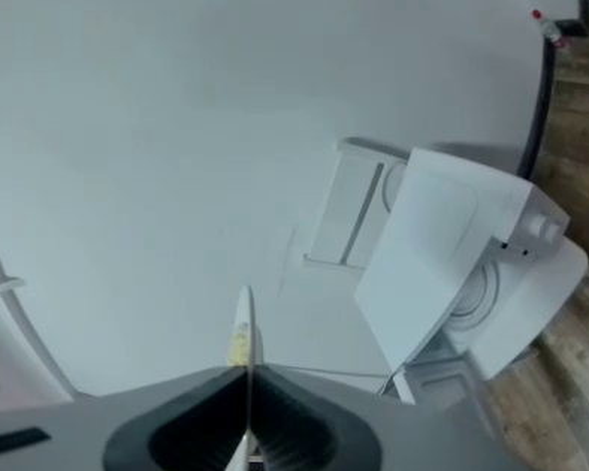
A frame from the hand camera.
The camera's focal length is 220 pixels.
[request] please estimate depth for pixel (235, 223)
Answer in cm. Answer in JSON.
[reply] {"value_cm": 61.5}
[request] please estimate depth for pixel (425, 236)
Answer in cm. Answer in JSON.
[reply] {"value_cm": 46.1}
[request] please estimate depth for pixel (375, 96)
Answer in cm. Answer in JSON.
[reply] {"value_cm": 52.3}
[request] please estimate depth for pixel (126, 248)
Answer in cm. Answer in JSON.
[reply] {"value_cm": 58.6}
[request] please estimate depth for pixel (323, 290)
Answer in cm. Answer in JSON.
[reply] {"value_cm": 77.5}
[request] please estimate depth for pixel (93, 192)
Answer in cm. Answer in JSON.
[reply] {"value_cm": 48.9}
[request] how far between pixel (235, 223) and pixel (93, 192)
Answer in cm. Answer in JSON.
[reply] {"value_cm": 43.6}
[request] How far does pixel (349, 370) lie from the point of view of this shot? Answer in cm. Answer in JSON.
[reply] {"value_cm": 106.8}
